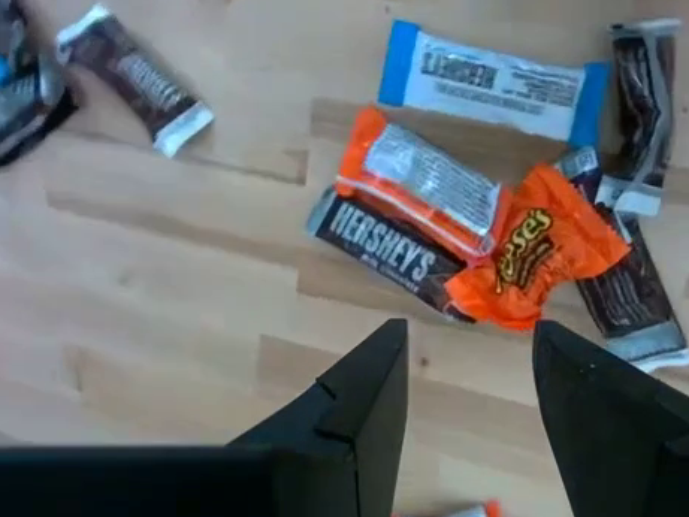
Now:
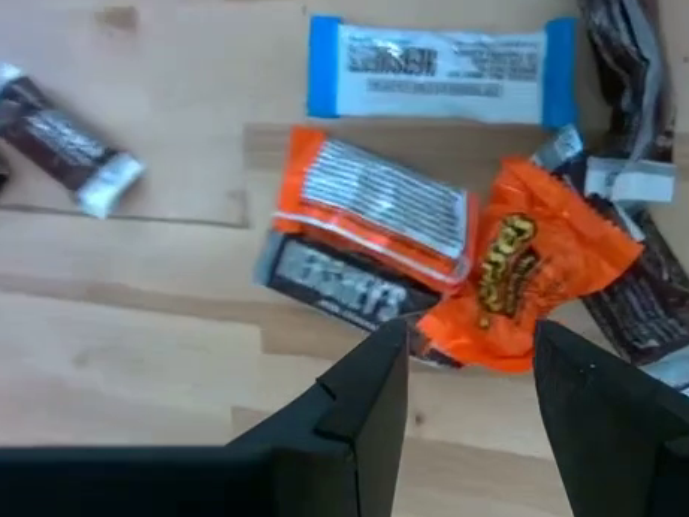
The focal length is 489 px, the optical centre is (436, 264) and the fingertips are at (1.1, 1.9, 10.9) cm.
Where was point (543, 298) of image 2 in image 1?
[551, 276]
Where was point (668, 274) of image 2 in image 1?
[645, 271]
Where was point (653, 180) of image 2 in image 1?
[647, 199]
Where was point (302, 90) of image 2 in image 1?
[375, 80]
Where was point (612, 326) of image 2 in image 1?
[595, 304]
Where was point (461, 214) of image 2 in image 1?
[492, 201]
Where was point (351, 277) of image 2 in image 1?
[392, 239]
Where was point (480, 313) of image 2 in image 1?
[496, 282]
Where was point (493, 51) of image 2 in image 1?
[542, 79]
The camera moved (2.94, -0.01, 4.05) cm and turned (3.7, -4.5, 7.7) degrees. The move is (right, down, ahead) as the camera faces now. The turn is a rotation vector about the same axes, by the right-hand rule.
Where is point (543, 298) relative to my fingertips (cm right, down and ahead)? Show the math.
In image 1: (551, 276)
Lens distortion: small
Corrected for the turn = (551, 276) rotated by (-3.7, 4.5, -7.7) degrees = (595, 290)
Shift in x = 595 − 543 = 52 px
Pixels from centre = 595 − 436 = 159 px
Depth = (focal length × move right − pixels from centre × move ahead) / shift = (489 × 2.94 − 159 × 4.05) / 52 = (1437.66 − 643.95) / 52 = 793.71 / 52 = 15.3 cm
Right of the camera = (x − centre x) × depth / focal length = (543 − 436) × 15.3 / 489 = 3.3 cm
Down from the camera = (y − centre y) × depth / focal length = (298 − 264) × 15.3 / 489 = 1.1 cm
From the fingertips = (right, down, depth) − fingertips = (3.3, 1.1, 15.3) − (1.1, 1.9, 10.9) = (2.2, -0.8, 4.4) cm
Would closing now pinch that exact spot? no
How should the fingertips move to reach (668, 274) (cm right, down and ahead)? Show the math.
In image 1: (645, 271)
Lens distortion: small
Corrected for the turn = (645, 271) rotated by (-3.7, 4.5, -7.7) degrees = (693, 272)
Shift in x = 693 − 668 = 25 px
Pixels from centre = 693 − 436 = 257 px
Depth = (focal length × move right − pixels from centre × move ahead) / shift = (489 × 2.94 − 257 × 4.05) / 25 = (1437.66 − 1040.85) / 25 = 396.81 / 25 = 15.9 cm
Right of the camera = (x − centre x) × depth / focal length = (668 − 436) × 15.9 / 489 = 7.5 cm
Down from the camera = (y − centre y) × depth / focal length = (274 − 264) × 15.9 / 489 = 0.3 cm
From the fingertips = (right, down, depth) − fingertips = (7.5, 0.3, 15.9) − (1.1, 1.9, 10.9) = (6.4, -1.6, 5.0) cm
Would closing now pinch that exact spot? no
